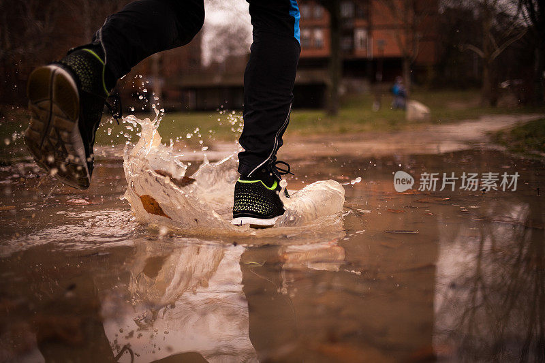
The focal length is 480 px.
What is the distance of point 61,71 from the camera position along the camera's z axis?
57.7 inches

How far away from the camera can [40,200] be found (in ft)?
7.91

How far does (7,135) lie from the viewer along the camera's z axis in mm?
5047

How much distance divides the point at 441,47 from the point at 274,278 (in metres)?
11.1

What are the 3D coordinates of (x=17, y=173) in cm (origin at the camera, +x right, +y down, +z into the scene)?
(-184, -6, 343)

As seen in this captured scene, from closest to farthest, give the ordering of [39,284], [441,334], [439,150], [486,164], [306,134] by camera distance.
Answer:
[441,334] < [39,284] < [486,164] < [439,150] < [306,134]

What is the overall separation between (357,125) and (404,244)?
8920mm

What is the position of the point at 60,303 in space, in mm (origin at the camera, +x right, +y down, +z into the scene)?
(-494, 284, 1107)

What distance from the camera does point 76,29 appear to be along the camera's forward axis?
1345cm

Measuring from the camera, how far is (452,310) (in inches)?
40.9

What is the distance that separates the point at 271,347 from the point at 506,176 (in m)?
2.41

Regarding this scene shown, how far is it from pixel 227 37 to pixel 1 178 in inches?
1602

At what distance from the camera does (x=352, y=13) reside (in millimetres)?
39375

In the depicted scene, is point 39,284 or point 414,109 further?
point 414,109

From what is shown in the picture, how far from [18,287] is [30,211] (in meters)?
1.06

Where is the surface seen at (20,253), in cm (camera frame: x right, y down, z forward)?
(-80, 23, 150)

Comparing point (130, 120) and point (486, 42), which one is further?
point (486, 42)

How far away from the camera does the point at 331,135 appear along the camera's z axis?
7441 millimetres

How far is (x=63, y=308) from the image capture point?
108 centimetres

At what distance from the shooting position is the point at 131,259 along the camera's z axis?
1442mm

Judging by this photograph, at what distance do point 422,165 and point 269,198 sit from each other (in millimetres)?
2102

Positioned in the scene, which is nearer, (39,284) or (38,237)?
(39,284)

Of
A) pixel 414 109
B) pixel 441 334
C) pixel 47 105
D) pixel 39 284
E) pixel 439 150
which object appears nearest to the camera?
pixel 441 334
